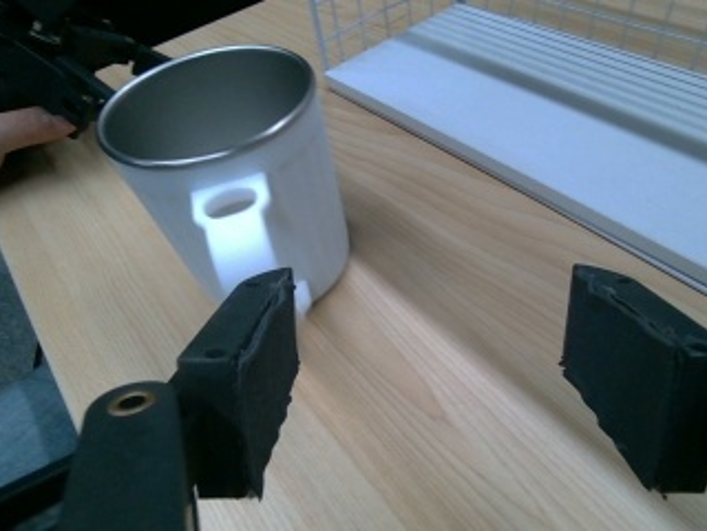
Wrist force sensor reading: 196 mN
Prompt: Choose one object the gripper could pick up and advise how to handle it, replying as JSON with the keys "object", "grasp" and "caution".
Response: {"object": "white mug", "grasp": "close the jaws on the handle or around the body", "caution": "keep it upright and avoid bumping the nearby hand and equipment"}

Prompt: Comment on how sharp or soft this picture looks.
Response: The picture is somewhat soft and grainy, with fine details a little blurred.

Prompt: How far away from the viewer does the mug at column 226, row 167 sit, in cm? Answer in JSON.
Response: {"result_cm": 17.1}

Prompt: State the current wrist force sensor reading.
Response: The wrist force sensor reads 196 mN.

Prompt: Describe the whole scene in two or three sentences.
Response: A white mug with a metallic rim and interior stands on a light wood-grain table, with its handle facing the camera. A white wire rack with a flat, partly ridged white base sits behind it to the right. Two dark gripper jaws reach in from the lower edges, and part of a hand touches black equipment at the upper left.

